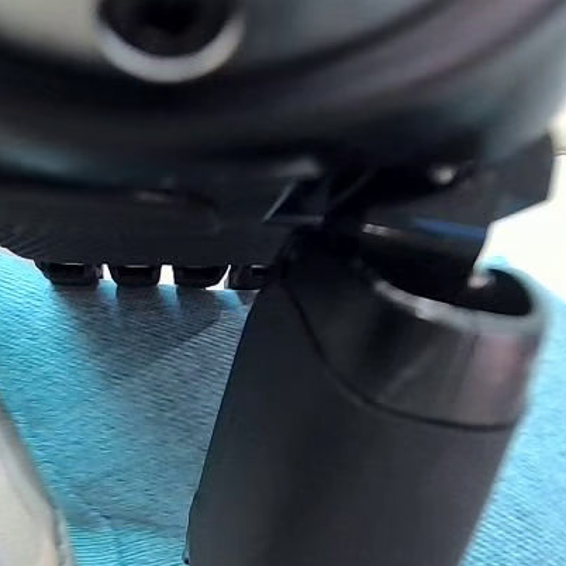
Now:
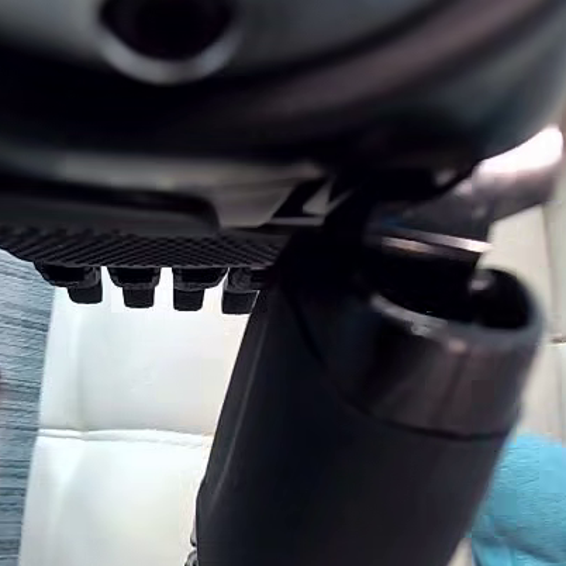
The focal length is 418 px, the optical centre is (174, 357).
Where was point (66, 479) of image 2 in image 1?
out of view
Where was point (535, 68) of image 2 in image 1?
on the gripper
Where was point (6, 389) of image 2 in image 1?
out of view
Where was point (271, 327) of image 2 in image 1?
on the gripper
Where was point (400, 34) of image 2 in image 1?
on the gripper
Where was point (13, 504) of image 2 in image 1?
out of view
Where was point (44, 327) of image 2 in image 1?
out of view
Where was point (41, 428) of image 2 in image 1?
out of view
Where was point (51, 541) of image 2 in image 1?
out of view
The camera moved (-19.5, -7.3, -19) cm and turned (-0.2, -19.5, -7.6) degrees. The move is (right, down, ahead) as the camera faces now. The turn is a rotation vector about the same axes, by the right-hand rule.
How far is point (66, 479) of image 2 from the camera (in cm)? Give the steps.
Match in image 1: out of view, so can't triangulate
Estimated depth ≈ 30.1 cm
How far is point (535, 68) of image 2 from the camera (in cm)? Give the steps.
Match in image 1: it moves with the camera, so can't triangulate
Estimated depth ≈ 3.6 cm
